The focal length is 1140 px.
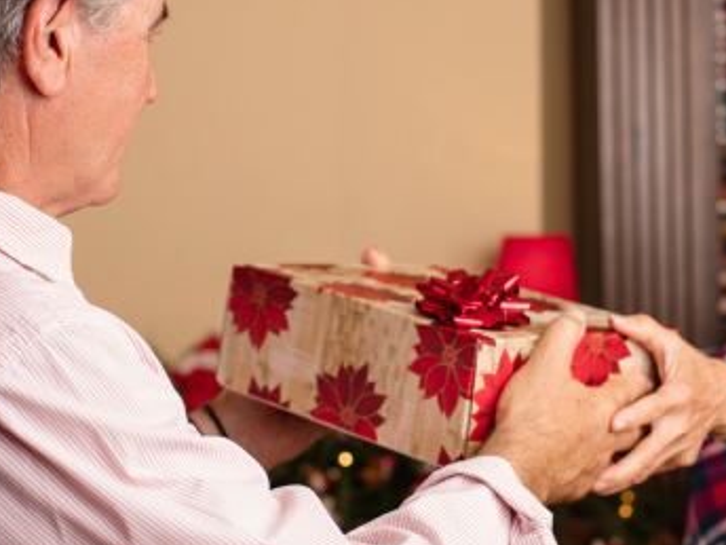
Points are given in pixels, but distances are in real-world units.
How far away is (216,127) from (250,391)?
185cm

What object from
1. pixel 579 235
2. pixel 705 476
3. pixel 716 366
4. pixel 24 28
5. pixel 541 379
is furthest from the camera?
pixel 579 235

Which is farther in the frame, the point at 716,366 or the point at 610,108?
the point at 610,108

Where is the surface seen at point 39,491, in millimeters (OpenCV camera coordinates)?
(-208, 141, 745)

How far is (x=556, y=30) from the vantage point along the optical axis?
3.38 m

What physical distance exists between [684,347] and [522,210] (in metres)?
1.95

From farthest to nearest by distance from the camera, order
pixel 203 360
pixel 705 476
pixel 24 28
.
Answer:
pixel 203 360 → pixel 705 476 → pixel 24 28

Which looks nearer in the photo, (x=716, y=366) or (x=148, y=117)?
(x=716, y=366)

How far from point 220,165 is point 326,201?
30cm

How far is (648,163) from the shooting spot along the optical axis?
295cm

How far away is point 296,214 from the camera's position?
3.13 meters

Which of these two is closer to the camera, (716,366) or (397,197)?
(716,366)

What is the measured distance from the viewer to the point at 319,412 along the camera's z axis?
1.26 m

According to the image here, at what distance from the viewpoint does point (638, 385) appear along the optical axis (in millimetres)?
1179

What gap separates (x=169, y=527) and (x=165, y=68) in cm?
250

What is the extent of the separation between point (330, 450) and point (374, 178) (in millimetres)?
846

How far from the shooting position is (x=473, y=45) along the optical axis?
3128 millimetres

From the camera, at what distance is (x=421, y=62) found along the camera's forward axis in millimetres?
3132

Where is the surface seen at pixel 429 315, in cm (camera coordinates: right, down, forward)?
(7, 4, 117)

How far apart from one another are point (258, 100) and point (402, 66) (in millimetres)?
400

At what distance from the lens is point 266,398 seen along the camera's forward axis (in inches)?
52.9

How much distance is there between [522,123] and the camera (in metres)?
3.13

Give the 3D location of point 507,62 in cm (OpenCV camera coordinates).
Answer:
(40, -57, 313)
